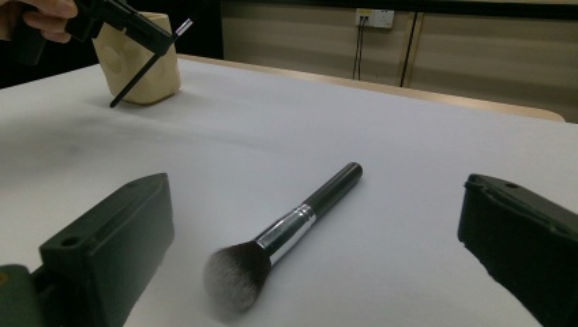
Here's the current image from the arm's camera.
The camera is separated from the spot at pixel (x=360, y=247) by 20.6 centimeters.
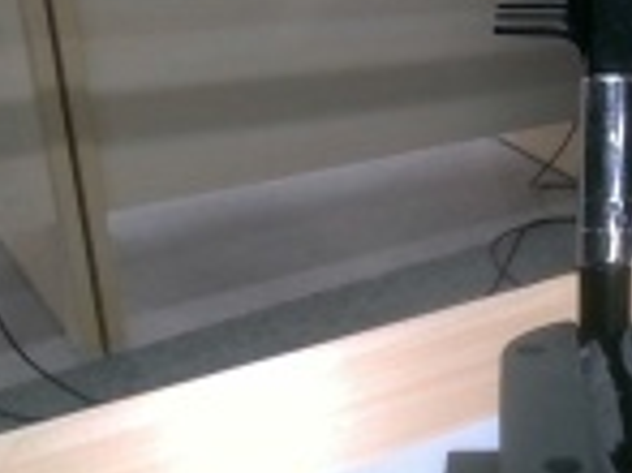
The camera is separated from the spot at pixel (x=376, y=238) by 185.0 centimeters.
